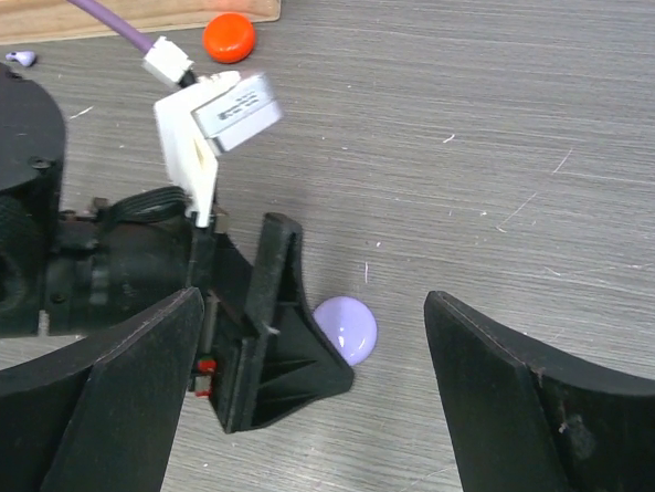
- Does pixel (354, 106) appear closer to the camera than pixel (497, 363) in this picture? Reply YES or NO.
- NO
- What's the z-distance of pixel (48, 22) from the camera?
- Approx. 16in
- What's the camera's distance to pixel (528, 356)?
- Approx. 3in
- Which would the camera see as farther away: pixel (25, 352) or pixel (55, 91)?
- Pixel (55, 91)
